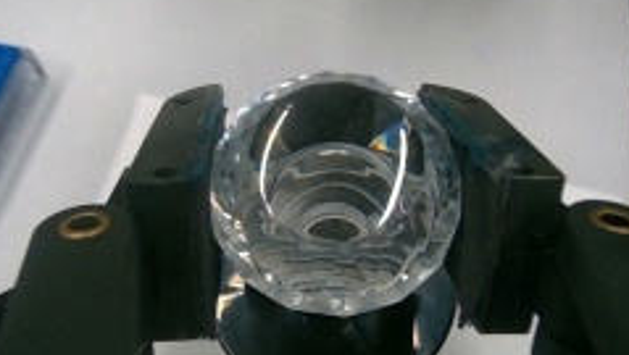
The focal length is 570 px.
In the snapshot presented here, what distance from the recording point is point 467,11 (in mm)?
199

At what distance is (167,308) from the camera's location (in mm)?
84

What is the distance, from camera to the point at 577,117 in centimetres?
18.1

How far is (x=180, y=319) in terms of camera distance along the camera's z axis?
0.085 m

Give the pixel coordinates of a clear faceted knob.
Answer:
[335,201]

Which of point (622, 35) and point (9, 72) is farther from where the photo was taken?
point (622, 35)

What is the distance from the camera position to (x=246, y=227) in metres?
0.090

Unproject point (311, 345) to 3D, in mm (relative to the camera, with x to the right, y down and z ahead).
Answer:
(-1, 29, 100)

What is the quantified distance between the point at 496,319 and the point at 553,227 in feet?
0.057

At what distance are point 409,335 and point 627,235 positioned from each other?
4.1cm

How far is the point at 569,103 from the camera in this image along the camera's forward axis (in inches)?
7.21

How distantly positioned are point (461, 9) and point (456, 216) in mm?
131

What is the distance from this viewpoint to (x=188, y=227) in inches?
3.15

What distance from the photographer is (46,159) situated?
171 mm

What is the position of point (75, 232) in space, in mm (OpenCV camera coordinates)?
(-32, 7, 75)

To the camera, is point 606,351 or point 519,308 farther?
point 519,308

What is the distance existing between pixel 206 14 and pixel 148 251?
13.6cm
